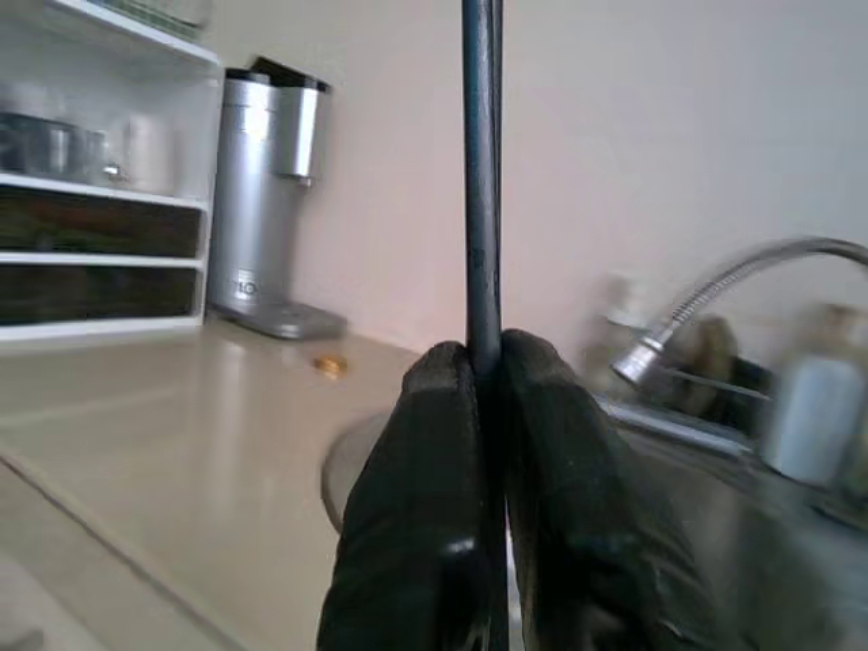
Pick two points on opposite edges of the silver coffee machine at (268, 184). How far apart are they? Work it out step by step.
Actual size ≈ 41.1 cm
Endpoints: (261, 63), (278, 336)
Size in pixels = √((278 - 261)² + (336 - 63)²) = 274 px
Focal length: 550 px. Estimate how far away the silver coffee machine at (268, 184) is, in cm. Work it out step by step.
Depth = focal length · actual size / size in pixels = 550 · 41.1 / 274 = 82.5 cm
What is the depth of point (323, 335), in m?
0.86
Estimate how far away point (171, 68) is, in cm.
77.6
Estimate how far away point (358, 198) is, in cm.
86.3
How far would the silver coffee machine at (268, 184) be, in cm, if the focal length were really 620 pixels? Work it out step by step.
Depth = focal length · actual size / size in pixels = 620 · 41.1 / 274 = 93.0 cm
